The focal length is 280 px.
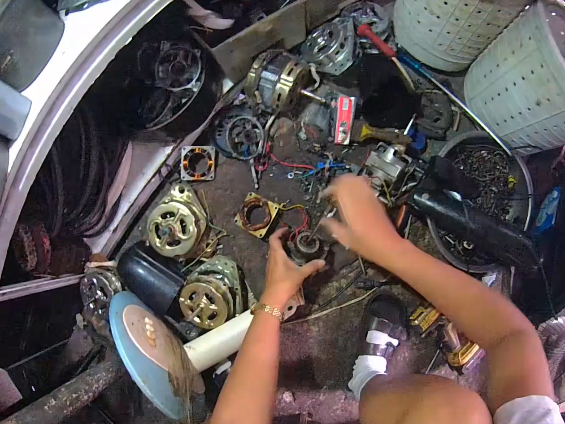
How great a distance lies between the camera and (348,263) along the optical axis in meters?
0.579

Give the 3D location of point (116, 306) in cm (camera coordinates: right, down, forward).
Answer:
(-29.0, 15.9, 39.8)

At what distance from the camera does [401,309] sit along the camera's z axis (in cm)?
54.3

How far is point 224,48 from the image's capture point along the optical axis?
1.416ft

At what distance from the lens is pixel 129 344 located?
0.359 metres

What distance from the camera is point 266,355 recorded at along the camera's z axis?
1.187 feet

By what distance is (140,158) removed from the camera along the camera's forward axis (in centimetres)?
55.9

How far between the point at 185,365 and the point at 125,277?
23.2cm

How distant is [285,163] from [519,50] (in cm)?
54.5

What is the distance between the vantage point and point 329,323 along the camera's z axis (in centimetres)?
58.6

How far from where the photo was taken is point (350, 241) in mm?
374

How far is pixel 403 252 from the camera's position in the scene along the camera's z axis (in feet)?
1.148

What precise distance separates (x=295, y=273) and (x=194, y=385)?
1.006 feet

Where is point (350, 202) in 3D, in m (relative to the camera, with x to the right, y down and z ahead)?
(0.093, -0.013, 0.372)

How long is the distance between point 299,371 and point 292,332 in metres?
0.105

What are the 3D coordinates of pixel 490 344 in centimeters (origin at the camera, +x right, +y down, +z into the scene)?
(26.2, 16.9, 24.8)

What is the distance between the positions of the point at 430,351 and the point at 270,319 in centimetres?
43.7
